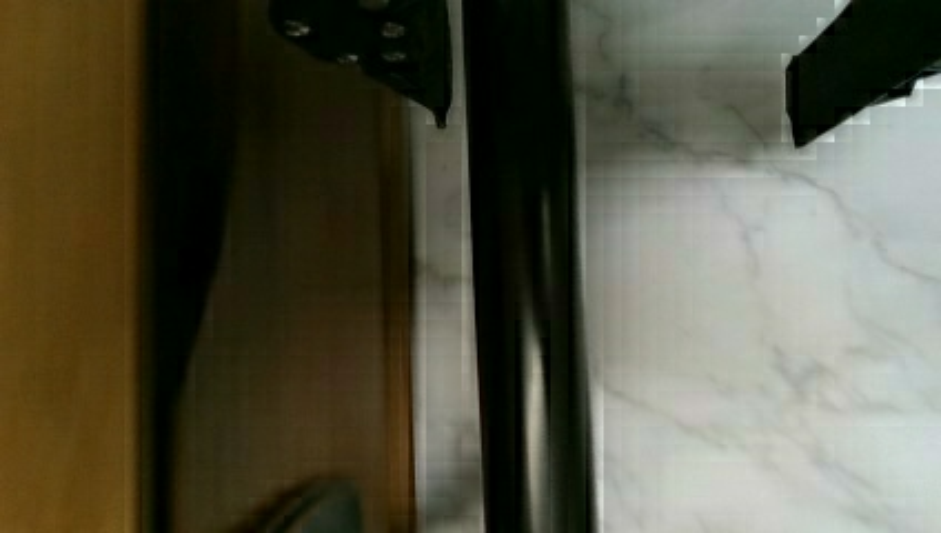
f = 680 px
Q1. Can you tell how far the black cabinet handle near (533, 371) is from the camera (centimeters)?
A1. 12.5

